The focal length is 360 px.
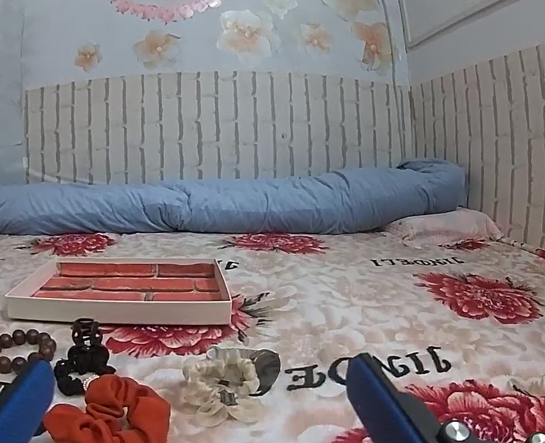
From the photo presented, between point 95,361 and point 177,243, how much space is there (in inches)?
24.92

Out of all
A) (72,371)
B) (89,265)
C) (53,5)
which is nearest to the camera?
(72,371)

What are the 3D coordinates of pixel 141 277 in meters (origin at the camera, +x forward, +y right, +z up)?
(0.633, -0.247, -0.106)

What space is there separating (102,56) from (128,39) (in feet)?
0.458

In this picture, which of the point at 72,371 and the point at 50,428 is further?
the point at 72,371

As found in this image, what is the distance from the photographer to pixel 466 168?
1237mm

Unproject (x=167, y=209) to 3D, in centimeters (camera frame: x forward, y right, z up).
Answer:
(106.8, -32.3, 3.9)

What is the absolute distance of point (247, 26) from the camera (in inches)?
56.61

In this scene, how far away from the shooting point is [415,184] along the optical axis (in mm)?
1146

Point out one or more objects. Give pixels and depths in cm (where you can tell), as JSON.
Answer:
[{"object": "rolled blue quilt", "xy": [198, 203], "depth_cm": 109.7}, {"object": "pink pillow", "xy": [451, 223], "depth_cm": 108.7}, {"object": "orange scrunchie", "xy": [111, 422], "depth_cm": 20.0}, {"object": "cream scrunchie", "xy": [227, 387]}, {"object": "shallow white tray", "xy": [117, 315], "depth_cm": 43.1}, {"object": "brown bead bracelet", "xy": [19, 348]}]

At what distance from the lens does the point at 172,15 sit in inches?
53.89

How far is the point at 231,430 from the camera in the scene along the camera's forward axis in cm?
25.2

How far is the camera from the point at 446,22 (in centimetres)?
120.4

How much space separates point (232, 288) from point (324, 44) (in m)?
1.335

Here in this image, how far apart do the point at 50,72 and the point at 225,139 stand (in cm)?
88.4

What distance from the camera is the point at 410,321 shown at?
19.11 inches

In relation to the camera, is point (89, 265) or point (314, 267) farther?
point (314, 267)

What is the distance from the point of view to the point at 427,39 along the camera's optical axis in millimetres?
1383
